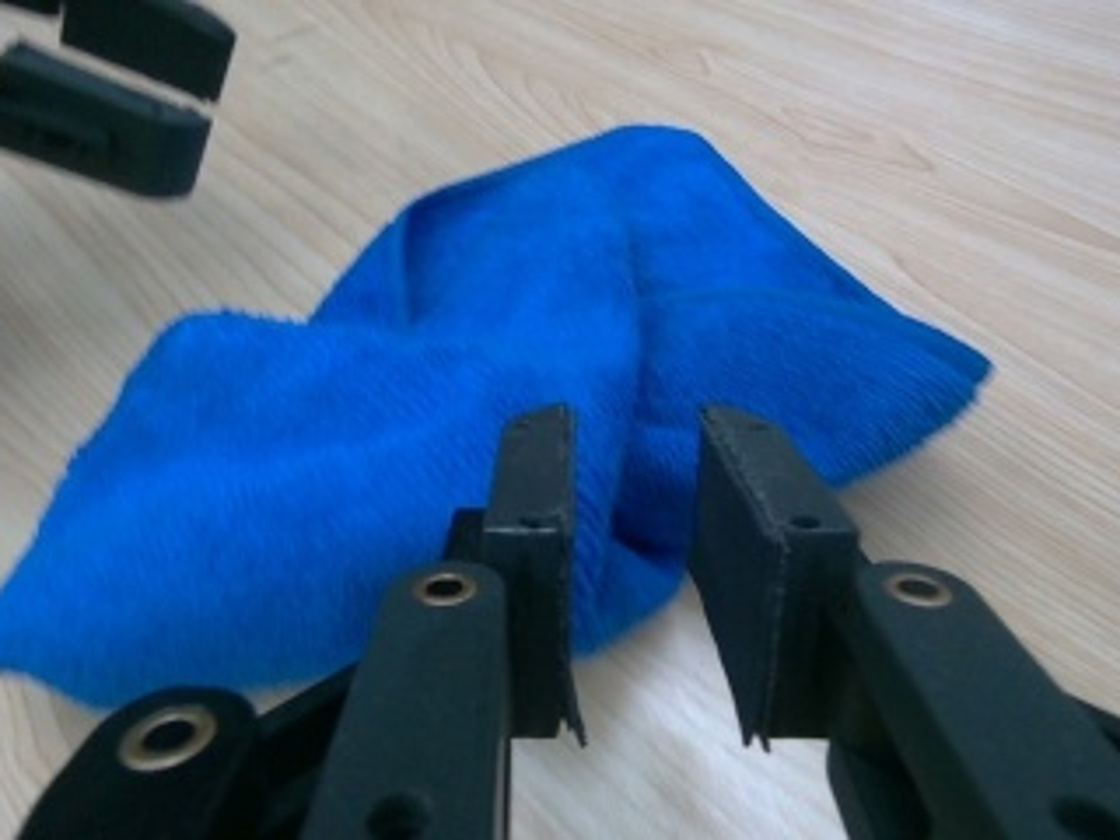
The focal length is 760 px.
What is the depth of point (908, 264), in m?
0.230
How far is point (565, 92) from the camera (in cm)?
30.3
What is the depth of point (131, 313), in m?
0.234
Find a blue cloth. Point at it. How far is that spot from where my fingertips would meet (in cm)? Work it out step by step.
Where the fingertips would meet: pixel (629, 463), depth ≈ 11.2 cm
Blue cloth: pixel (593, 281), depth ≈ 18.5 cm
Ahead = object depth - fingertip depth = 18.5 - 11.2 = 7.3 cm
Right of the fingertips ≈ -0.3 cm
Down from the fingertips ≈ -4.0 cm
Total distance = sqrt(ahead^2 + right^2 + down^2) = sqrt(7.3^2 + (-0.3)^2 + (-4.0)^2) = 8.3 cm
